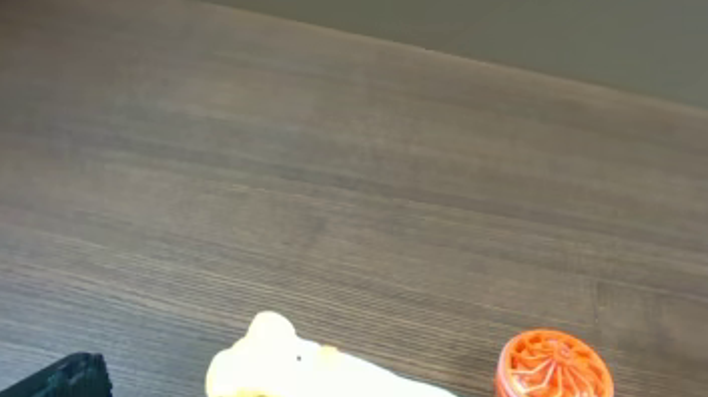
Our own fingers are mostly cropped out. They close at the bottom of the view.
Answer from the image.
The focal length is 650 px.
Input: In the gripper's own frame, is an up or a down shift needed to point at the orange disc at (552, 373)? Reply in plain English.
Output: To aim directly at the orange disc at (552, 373), the end effector must shift, in its own frame, down.
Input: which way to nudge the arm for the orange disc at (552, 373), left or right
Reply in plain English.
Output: To grasp the orange disc at (552, 373), the jaws have to slide right.
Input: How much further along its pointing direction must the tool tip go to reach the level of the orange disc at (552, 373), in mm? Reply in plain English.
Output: The gripper's remaining advance to be level with the orange disc at (552, 373) is 146 mm.
